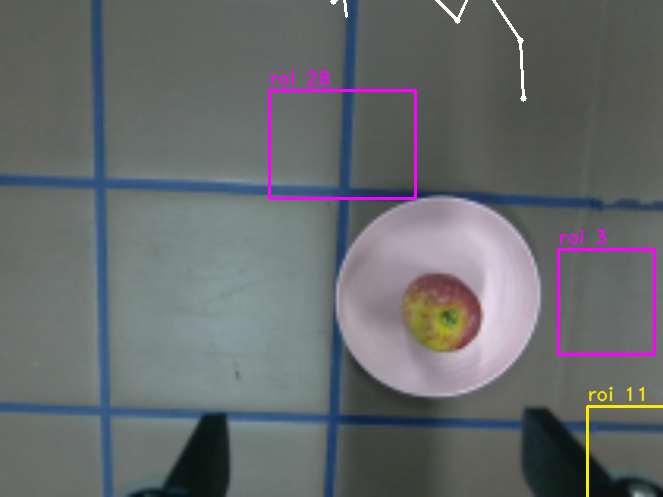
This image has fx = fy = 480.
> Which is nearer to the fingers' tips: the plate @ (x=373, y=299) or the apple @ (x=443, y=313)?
The apple
